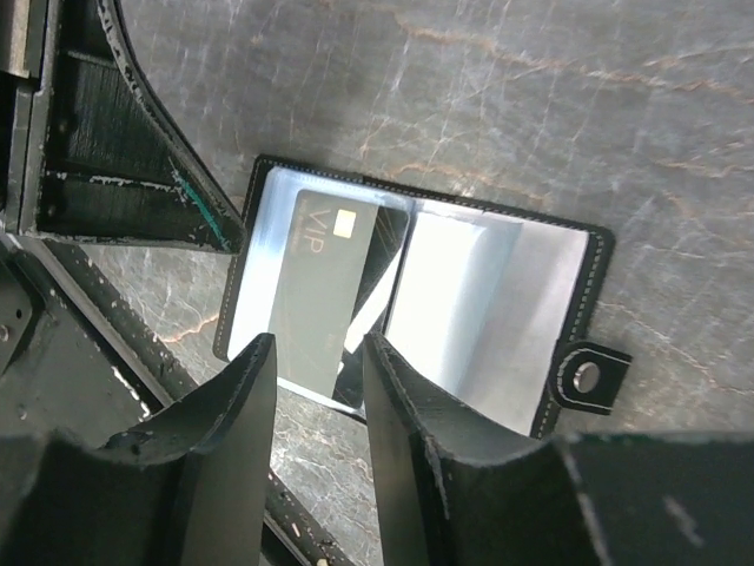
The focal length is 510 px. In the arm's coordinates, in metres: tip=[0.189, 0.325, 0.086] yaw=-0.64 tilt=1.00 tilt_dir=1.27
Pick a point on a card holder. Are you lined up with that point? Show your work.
Card holder: pixel (460, 274)
Spot straight below the gripper: (404, 330)
Gap right in the image ~ 0.025 m
Gap up in the image ~ 0.023 m
Image right, in the arm's axes = (cos(yaw), sin(yaw)) = (cos(-0.64), sin(-0.64)) = (0.802, -0.597)
Image up, in the arm's axes = (-sin(yaw), cos(yaw)) = (0.597, 0.802)
Move = gap right * image right + gap up * image up = 0.025 * (0.802, -0.597) + 0.023 * (0.597, 0.802) = (0.034, 0.004) m
Target = tip + move = (0.189, 0.325) + (0.034, 0.004) = (0.223, 0.329) m
Length of the move = sqrt(0.034**2 + 0.004**2) = 0.034 m
Lined up (within 0.02 m)? 0.034 >= 0.02, so no
